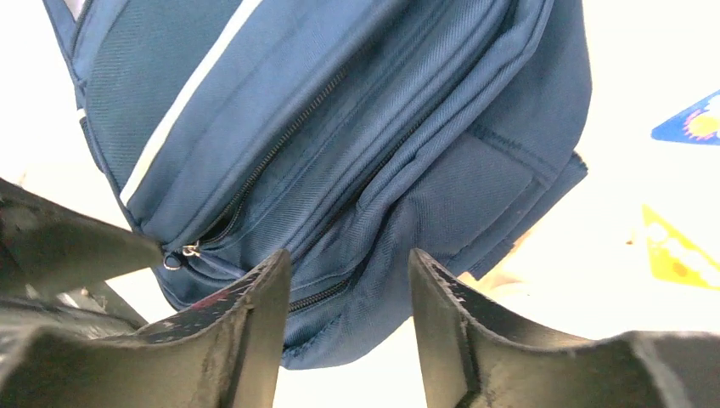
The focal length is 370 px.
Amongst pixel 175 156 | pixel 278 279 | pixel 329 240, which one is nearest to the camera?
pixel 278 279

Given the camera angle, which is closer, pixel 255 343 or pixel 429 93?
pixel 255 343

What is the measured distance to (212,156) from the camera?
17.0 centimetres

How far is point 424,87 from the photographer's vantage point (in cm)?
13.8

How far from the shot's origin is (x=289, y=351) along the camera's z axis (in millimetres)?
179

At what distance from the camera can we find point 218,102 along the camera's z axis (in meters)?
0.172

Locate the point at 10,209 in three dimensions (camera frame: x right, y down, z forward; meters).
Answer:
(-0.150, 0.001, 0.156)

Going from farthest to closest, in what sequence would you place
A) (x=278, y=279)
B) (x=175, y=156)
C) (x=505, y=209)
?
(x=175, y=156)
(x=505, y=209)
(x=278, y=279)

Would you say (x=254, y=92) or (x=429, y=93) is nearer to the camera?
(x=429, y=93)

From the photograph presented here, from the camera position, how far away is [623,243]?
0.160 metres

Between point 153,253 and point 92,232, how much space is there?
0.090 feet

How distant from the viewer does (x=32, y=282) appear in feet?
0.563

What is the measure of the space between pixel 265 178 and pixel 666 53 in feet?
0.624

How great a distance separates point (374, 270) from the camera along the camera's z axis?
0.152 m

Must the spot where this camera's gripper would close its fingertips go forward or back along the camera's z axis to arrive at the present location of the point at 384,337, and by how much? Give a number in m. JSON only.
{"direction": "forward", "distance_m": 0.022}

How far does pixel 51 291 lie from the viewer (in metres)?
0.176

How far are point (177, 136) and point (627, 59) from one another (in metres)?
0.222

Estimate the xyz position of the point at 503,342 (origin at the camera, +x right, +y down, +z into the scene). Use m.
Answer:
(0.024, 0.023, 0.062)

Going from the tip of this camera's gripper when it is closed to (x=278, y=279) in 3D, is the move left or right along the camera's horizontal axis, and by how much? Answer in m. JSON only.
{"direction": "left", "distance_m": 0.023}

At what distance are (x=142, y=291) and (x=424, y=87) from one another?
0.320 m

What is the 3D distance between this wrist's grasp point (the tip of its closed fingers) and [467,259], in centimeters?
5.2

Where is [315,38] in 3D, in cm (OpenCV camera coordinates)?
(-1.8, -6.6, 14.3)

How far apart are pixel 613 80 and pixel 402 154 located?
116 mm

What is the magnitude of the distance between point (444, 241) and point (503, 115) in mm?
55

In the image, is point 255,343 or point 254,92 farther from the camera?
point 254,92

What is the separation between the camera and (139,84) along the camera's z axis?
0.222 metres

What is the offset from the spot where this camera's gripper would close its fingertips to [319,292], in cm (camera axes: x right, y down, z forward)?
(-1.4, 1.8, 1.5)
